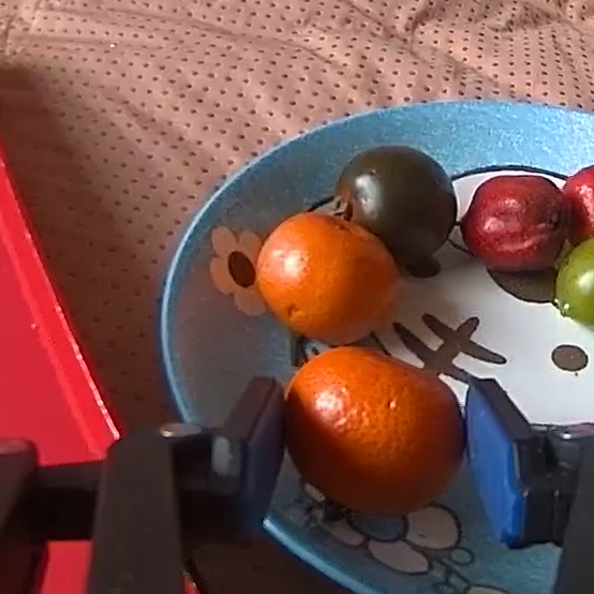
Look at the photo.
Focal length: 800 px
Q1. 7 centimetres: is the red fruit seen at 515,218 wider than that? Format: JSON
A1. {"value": false}

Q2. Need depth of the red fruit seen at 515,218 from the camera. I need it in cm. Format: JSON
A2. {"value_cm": 23.5}

